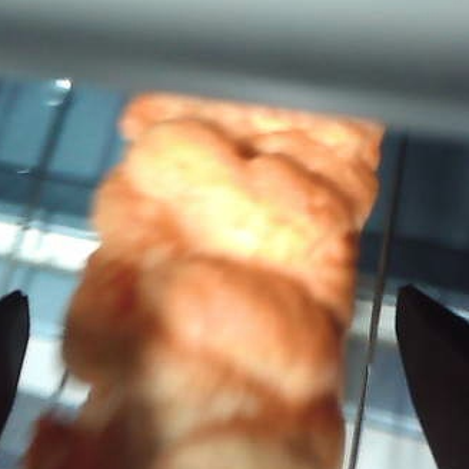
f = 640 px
So how far away from us is the bread seen at (222, 302) in this picture? Use centimeters. Round it. Tell me briefly.
Estimated at 10 cm.
